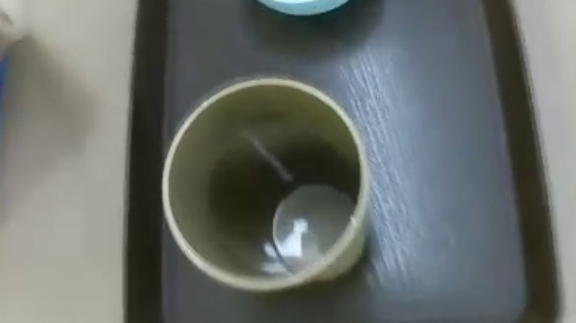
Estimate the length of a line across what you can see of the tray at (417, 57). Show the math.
True span ≈ 28.6 cm
Edge pixels: (131, 118), (534, 118)
Span in the image = 534 − 131 = 403 px
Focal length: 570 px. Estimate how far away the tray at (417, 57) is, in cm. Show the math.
Depth = focal length × true span / span in the image = 570 × 28.6 / 403 = 40.5 cm
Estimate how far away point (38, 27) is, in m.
0.479
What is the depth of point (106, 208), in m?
0.420
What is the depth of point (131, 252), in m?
0.382
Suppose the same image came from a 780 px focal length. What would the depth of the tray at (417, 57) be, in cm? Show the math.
Depth = focal length × true span / span in the image = 780 × 28.6 / 403 = 55.4 cm
